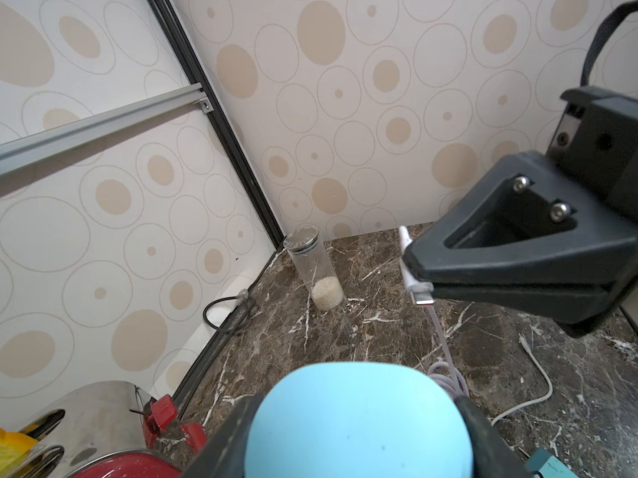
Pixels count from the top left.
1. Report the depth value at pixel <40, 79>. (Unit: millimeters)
501 millimeters
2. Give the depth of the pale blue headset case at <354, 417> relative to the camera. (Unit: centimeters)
8 centimeters
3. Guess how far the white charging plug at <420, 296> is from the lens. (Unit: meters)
0.12 meters
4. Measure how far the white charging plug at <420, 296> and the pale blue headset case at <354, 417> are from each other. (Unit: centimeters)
6 centimeters
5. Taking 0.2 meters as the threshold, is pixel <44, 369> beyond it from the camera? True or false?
True
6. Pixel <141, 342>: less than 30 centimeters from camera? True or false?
False
